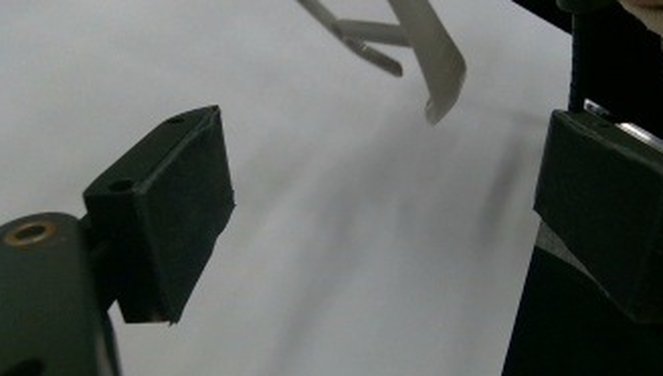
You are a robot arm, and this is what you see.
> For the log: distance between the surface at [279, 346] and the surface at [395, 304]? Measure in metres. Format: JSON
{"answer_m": 0.063}
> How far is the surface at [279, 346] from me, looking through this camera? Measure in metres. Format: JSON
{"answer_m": 0.198}
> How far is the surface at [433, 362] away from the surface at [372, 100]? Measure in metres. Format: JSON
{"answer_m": 0.173}
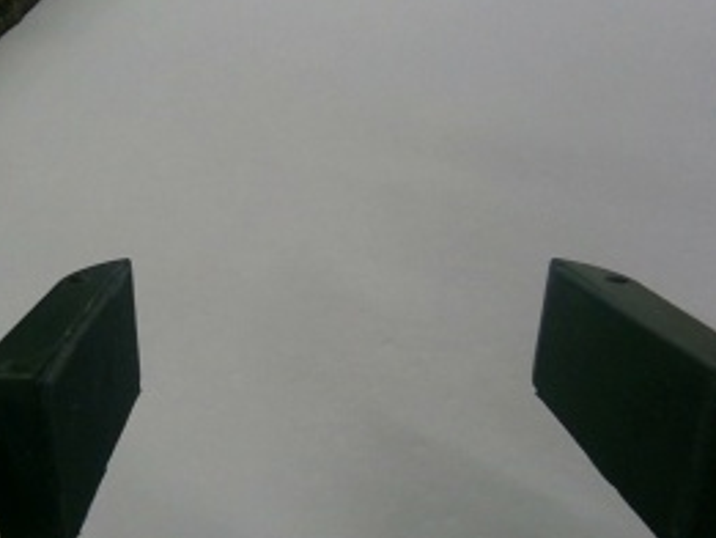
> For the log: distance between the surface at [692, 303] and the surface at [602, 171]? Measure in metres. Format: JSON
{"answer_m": 0.049}
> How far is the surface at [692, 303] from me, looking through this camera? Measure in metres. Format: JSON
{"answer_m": 0.170}
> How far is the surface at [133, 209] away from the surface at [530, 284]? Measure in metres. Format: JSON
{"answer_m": 0.154}
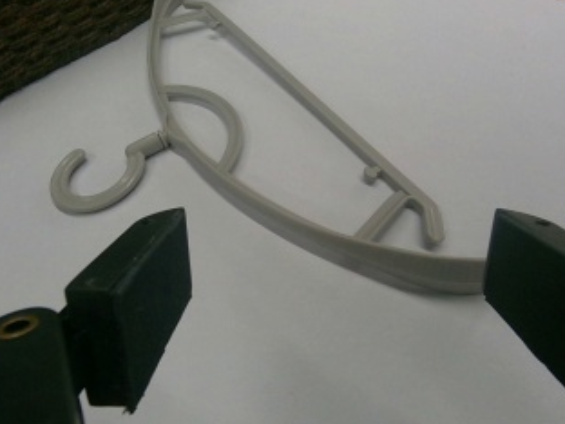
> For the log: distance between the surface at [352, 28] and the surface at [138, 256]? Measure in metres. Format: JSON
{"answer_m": 0.330}
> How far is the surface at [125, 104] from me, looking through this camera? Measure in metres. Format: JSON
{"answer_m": 0.324}
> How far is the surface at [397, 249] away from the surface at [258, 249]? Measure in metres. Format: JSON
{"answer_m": 0.077}
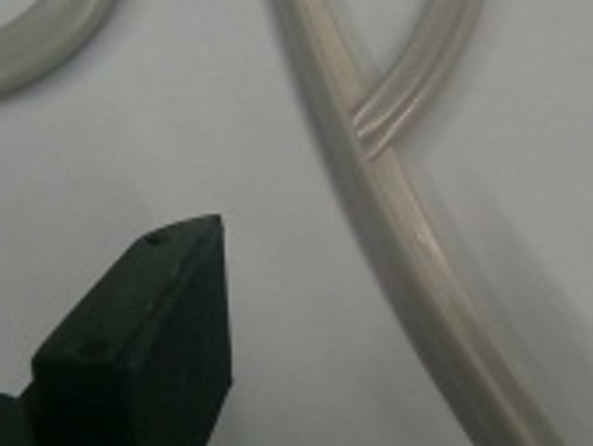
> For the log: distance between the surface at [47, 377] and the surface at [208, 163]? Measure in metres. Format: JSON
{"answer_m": 0.084}
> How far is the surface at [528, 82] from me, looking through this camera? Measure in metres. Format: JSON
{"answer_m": 0.144}
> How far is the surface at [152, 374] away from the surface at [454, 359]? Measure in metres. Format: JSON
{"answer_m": 0.075}
